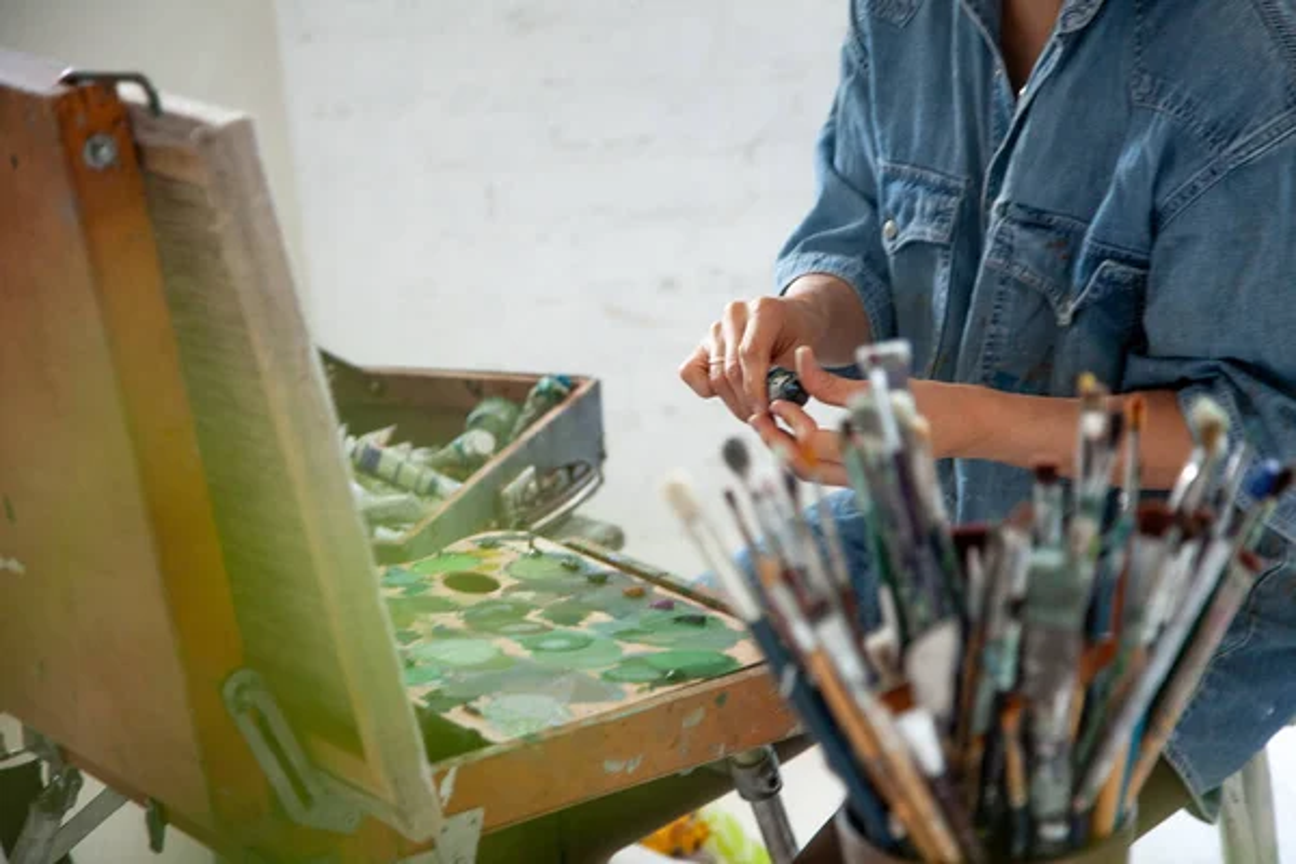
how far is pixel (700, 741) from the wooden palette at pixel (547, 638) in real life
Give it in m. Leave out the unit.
0.17

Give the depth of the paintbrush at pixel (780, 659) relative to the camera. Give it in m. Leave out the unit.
1.16

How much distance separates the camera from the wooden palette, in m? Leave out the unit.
1.61

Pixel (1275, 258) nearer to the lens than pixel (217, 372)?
nope

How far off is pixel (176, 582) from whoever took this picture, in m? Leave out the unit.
1.37

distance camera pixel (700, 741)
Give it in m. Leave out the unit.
1.49

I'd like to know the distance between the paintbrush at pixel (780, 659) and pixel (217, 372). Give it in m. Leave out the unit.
0.38

